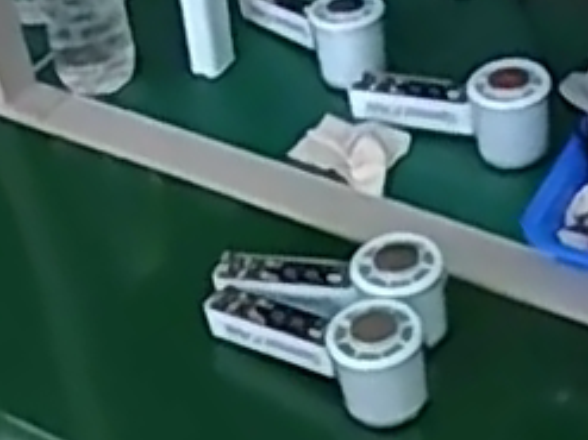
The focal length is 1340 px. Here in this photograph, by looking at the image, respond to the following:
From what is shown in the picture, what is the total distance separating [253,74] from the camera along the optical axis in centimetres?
105.5

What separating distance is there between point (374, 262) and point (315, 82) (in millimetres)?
256

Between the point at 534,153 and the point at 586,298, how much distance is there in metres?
0.119

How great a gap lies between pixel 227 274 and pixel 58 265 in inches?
17.36

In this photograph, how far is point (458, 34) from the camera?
1.126 metres

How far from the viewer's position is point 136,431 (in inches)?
50.91

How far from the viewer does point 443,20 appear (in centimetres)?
112.8

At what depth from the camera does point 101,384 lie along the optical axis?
1.301 m

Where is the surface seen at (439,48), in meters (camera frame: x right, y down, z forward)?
(0.121, -0.142, 1.125)

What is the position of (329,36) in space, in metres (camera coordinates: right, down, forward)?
(0.027, -0.136, 1.012)

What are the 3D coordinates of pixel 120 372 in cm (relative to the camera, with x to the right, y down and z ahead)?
(-16.5, 14.5, 127.5)

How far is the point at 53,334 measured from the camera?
130.6cm

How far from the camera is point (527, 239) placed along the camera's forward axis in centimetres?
88.6

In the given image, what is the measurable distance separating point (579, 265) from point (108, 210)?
47.2 centimetres

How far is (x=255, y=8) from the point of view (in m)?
1.071

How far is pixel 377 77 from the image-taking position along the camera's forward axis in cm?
98.5
